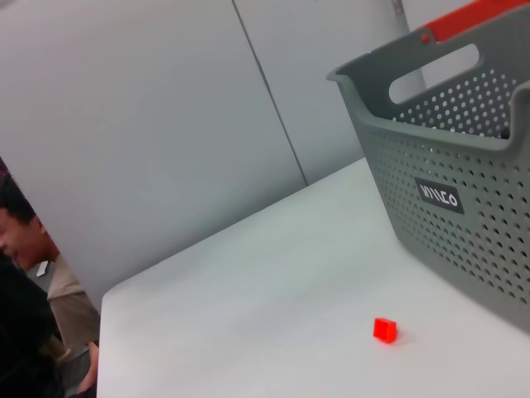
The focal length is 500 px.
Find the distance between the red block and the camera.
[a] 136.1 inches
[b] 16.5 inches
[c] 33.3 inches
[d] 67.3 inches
[b] 16.5 inches
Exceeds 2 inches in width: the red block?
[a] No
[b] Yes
[a] No
